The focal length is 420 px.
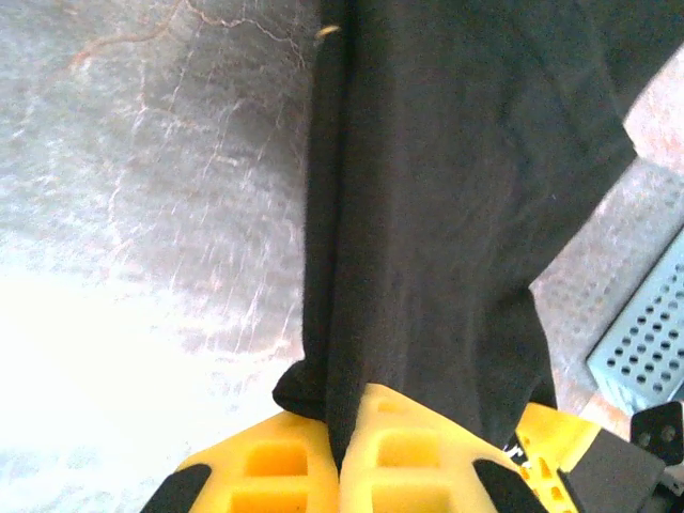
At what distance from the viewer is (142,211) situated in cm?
14.0

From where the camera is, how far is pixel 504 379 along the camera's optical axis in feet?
0.790

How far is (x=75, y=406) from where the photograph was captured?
0.155 m

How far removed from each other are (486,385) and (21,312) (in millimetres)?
221

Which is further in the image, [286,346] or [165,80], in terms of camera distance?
[286,346]

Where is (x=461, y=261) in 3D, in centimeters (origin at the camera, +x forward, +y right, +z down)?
(24.1, 7.1, 0.2)

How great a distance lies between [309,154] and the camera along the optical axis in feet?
0.526

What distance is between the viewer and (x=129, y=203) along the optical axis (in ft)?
0.449

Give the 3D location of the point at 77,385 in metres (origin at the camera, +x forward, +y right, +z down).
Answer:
(0.152, -0.095, 0.047)

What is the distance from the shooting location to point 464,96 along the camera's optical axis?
0.197 metres

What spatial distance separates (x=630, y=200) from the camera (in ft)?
1.224

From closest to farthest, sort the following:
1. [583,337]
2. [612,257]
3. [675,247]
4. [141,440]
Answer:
[141,440]
[612,257]
[583,337]
[675,247]

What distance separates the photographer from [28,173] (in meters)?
0.118

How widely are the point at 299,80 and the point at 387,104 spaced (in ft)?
0.113

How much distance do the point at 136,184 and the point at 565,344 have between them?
17.24 inches

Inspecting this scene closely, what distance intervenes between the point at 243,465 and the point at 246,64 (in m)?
0.124

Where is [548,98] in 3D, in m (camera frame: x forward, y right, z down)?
(0.233, 0.119, -0.089)

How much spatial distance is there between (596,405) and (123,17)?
0.728m

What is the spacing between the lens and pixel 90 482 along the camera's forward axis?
0.172 meters

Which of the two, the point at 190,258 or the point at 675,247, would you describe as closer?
the point at 190,258

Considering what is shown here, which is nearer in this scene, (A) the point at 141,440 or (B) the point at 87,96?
(B) the point at 87,96

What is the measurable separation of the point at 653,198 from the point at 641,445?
25.6cm

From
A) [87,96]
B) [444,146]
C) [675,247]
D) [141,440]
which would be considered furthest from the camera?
[675,247]
